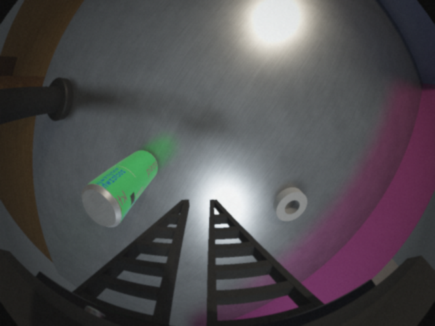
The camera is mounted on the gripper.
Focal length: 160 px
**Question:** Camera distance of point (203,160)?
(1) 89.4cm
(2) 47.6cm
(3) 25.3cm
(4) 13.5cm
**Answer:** 3

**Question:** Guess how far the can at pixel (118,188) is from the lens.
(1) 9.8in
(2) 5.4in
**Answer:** 2

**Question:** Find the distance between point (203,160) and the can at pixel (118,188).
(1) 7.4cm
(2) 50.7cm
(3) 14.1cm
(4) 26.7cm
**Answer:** 3

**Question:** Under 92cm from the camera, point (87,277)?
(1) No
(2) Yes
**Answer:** 2

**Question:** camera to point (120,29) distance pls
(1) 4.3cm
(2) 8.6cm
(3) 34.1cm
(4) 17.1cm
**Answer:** 4

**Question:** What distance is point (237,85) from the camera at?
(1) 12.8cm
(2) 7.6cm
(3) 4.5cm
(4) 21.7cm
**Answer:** 4

